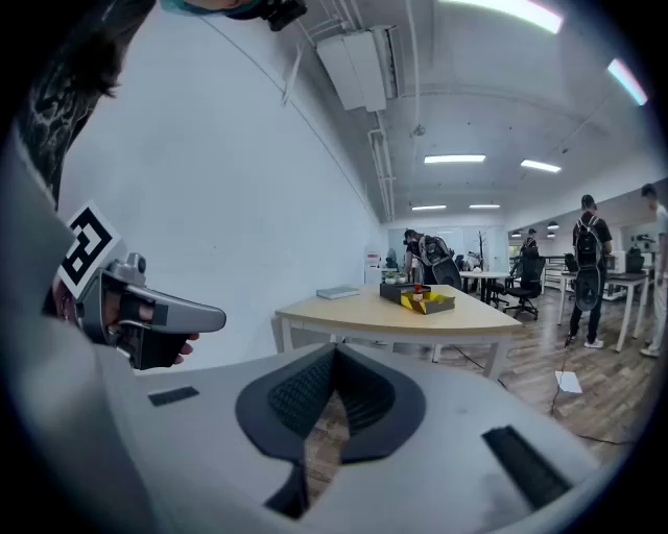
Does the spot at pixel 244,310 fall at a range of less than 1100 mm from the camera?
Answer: Yes.
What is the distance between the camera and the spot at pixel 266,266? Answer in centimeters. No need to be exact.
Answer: Approximately 74 cm.
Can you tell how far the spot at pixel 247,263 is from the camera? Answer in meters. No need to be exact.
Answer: Approximately 0.64 m.
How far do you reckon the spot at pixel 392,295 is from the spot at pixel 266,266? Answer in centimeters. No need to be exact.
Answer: Approximately 69 cm.
